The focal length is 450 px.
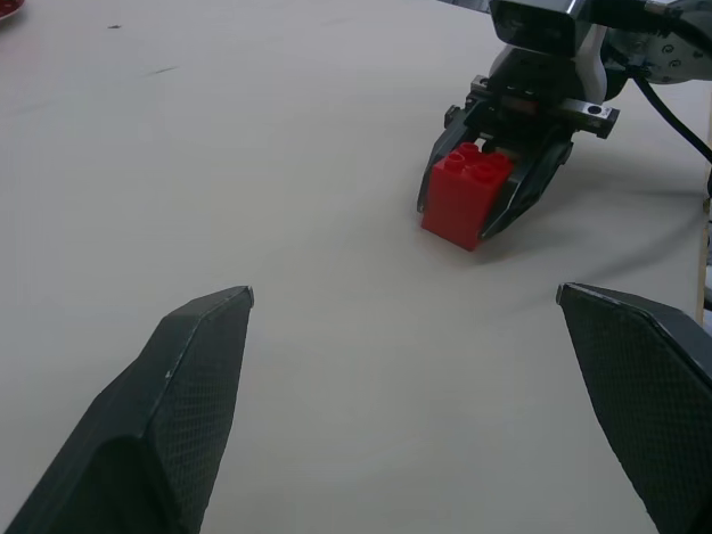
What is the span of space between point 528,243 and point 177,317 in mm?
206

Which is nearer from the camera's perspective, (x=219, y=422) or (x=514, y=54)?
(x=219, y=422)

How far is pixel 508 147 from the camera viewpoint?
0.250 m

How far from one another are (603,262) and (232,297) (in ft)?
0.696

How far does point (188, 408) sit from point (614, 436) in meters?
0.072

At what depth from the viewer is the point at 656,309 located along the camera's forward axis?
0.245ft

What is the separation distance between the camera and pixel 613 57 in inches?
10.70

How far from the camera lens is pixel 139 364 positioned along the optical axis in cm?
6.5

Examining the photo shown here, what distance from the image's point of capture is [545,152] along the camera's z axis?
231 mm

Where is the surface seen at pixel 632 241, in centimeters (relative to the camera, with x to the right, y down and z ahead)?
(15.7, -1.4, 25.2)

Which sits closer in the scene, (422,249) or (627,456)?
(627,456)

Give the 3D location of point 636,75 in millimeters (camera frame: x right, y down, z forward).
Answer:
(176, -121, 279)

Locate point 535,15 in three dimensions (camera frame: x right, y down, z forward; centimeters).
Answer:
(8.2, -11.5, 20.2)

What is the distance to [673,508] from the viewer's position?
0.065 metres

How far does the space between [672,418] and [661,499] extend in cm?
1.3

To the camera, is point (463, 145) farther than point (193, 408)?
Yes

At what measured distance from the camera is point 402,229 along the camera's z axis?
0.236 m

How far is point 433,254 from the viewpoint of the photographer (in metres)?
0.223

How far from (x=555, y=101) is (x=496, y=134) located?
34 mm

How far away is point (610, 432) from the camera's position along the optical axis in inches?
3.15

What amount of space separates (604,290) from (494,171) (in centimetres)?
13.3
